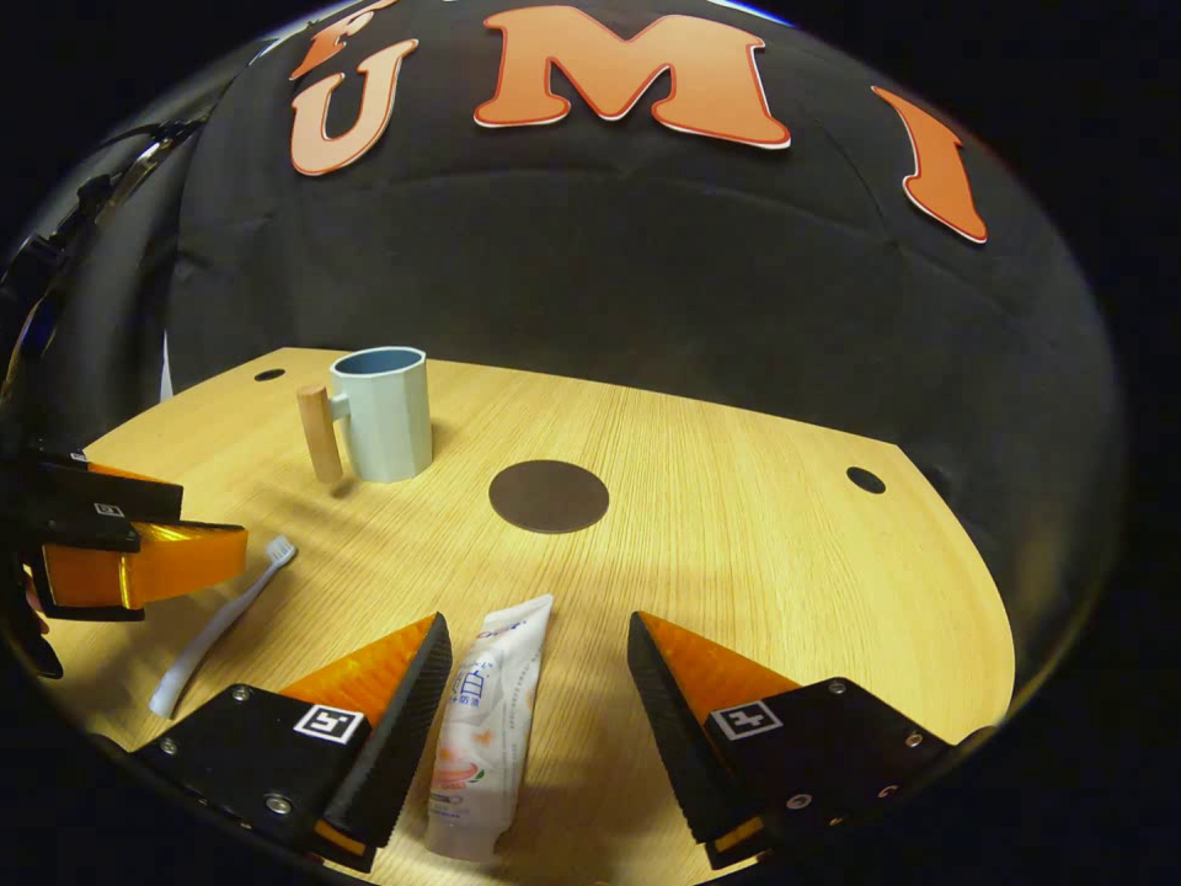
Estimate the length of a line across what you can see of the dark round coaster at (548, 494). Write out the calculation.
Actual size ≈ 8.8 cm
Edges: (490, 497), (608, 497)
Apparent size = 608 − 490 = 118 px
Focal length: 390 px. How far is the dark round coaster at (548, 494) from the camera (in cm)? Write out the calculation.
Depth = focal length × actual size ÷ apparent size = 390 × 8.8 ÷ 118 = 29.1 cm
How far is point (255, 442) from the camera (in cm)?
35.1
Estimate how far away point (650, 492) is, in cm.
29.7
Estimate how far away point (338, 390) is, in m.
0.256
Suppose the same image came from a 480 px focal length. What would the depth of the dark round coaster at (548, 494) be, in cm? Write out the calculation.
Depth = focal length × actual size ÷ apparent size = 480 × 8.8 ÷ 118 = 35.8 cm
